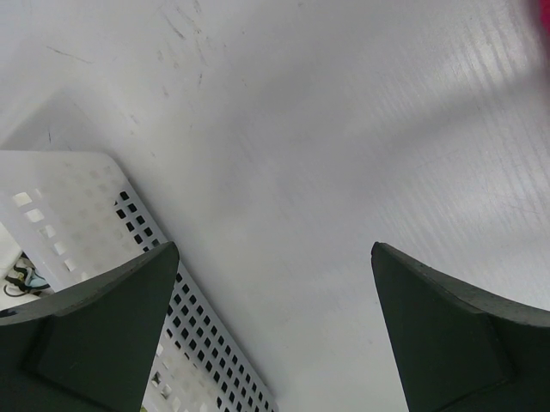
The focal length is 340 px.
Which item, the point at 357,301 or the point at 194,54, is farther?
the point at 357,301

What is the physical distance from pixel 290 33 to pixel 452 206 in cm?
12.8

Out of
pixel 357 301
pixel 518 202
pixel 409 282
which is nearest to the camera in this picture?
pixel 409 282

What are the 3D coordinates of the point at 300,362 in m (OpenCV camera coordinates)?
(0.020, 0.126, 0.280)

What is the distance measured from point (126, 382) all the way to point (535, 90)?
199 mm

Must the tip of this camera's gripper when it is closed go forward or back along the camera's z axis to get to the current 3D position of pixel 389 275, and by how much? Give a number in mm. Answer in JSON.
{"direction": "back", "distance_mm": 23}

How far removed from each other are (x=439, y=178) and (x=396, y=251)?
74 millimetres

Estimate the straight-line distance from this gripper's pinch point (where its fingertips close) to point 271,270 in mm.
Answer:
105

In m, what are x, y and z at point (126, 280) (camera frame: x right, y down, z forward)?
(-0.045, 0.021, 0.101)

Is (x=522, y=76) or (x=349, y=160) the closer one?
(x=522, y=76)

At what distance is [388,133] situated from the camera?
0.180 metres

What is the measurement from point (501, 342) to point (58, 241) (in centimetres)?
19.8

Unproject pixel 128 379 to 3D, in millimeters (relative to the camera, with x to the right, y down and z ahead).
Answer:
(-45, 51, 102)

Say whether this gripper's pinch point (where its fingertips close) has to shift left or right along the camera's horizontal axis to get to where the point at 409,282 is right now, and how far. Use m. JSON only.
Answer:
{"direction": "right", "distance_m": 0.044}

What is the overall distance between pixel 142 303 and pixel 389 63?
15.5 cm

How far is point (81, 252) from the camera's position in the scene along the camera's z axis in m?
0.190

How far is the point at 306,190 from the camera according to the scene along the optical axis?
0.696 feet

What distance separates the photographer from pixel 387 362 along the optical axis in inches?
9.66

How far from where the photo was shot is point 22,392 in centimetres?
6.4

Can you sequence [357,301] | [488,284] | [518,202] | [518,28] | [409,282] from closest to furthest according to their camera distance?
1. [409,282]
2. [518,28]
3. [518,202]
4. [488,284]
5. [357,301]

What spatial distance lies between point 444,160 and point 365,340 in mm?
141

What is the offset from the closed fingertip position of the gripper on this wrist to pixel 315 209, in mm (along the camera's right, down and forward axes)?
(26, -19, 66)

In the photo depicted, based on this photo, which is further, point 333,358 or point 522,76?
point 333,358

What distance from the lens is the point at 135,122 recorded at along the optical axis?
242 millimetres

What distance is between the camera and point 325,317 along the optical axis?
25.0cm

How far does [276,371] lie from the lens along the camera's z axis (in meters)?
0.296

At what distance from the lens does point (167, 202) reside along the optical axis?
261 millimetres
